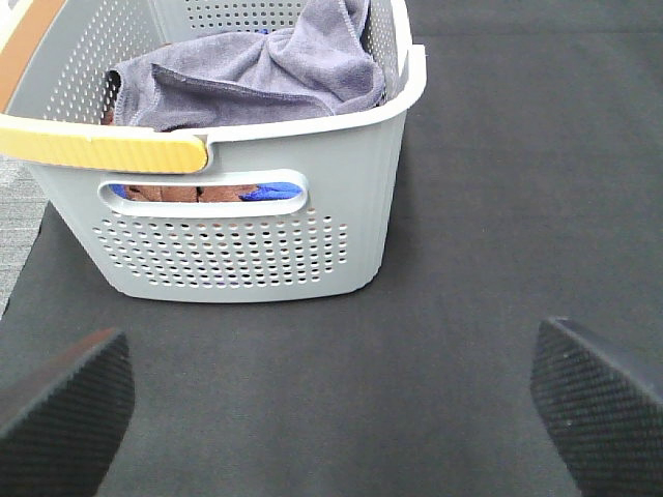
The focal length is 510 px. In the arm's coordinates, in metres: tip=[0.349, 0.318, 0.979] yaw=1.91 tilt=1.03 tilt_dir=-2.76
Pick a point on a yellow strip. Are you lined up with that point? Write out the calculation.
Yellow strip: pixel (105, 150)
Where the gripper would land if it went straight down: below the picture
Offset right in the picture ≈ -0.119 m
Offset up in the picture ≈ 0.146 m
Picture right, in the arm's axes = (cos(yaw), sin(yaw)) = (cos(1.91), sin(1.91)) = (-0.333, 0.943)
Picture up, in the arm's axes = (-sin(yaw), cos(yaw)) = (-0.943, -0.333)
Move = offset right · picture right + offset up · picture up = -0.119 · (-0.333, 0.943) + 0.146 · (-0.943, -0.333) = (-0.098, -0.161) m
Goal = tip + move = (0.349, 0.318) + (-0.098, -0.161) = (0.251, 0.157) m
Distance to move = √((-0.098)² + (-0.161)²) = 0.188 m
Lined up (within 0.02 m)? 0.188 ≥ 0.02, so no
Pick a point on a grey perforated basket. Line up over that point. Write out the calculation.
Grey perforated basket: pixel (239, 254)
Where the gripper would land if it went straight down: below the picture
Offset right in the picture ≈ -0.069 m
Offset up in the picture ≈ 0.153 m
Picture right, in the arm's axes = (cos(yaw), sin(yaw)) = (cos(1.91), sin(1.91)) = (-0.333, 0.943)
Picture up, in the arm's axes = (-sin(yaw), cos(yaw)) = (-0.943, -0.333)
Move = offset right · picture right + offset up · picture up = -0.069 · (-0.333, 0.943) + 0.153 · (-0.943, -0.333) = (-0.121, -0.116) m
Goal = tip + move = (0.349, 0.318) + (-0.121, -0.116) = (0.228, 0.202) m
Distance to move = √((-0.121)² + (-0.116)²) = 0.168 m
Already lined up (within 0.02 m)? 0.168 ≥ 0.02, so no
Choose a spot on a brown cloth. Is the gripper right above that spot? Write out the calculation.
Brown cloth: pixel (171, 193)
Where the gripper would land if it went straight down: below the picture
Offset right in the picture ≈ -0.137 m
Offset up in the picture ≈ 0.230 m
Picture right, in the arm's axes = (cos(yaw), sin(yaw)) = (cos(1.91), sin(1.91)) = (-0.333, 0.943)
Picture up, in the arm's axes = (-sin(yaw), cos(yaw)) = (-0.943, -0.333)
Move = offset right · picture right + offset up · picture up = -0.137 · (-0.333, 0.943) + 0.230 · (-0.943, -0.333) = (-0.171, -0.206) m
Goal = tip + move = (0.349, 0.318) + (-0.171, -0.206) = (0.178, 0.112) m
Distance to move = √((-0.171)² + (-0.206)²) = 0.268 m
Lined up (within 0.02 m)? 0.268 ≥ 0.02, so no
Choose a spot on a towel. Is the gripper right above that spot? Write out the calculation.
Towel: pixel (264, 62)
Where the gripper would land if it went straight down: below the picture
Offset right in the picture ≈ -0.071 m
Offset up in the picture ≈ 0.387 m
Picture right, in the arm's axes = (cos(yaw), sin(yaw)) = (cos(1.91), sin(1.91)) = (-0.333, 0.943)
Picture up, in the arm's axes = (-sin(yaw), cos(yaw)) = (-0.943, -0.333)
Move = offset right · picture right + offset up · picture up = -0.071 · (-0.333, 0.943) + 0.387 · (-0.943, -0.333) = (-0.341, -0.196) m
Goal = tip + move = (0.349, 0.318) + (-0.341, -0.196) = (0.008, 0.122) m
Distance to move = √((-0.341)² + (-0.196)²) = 0.393 m
Lined up (within 0.02 m)? 0.393 ≥ 0.02, so no
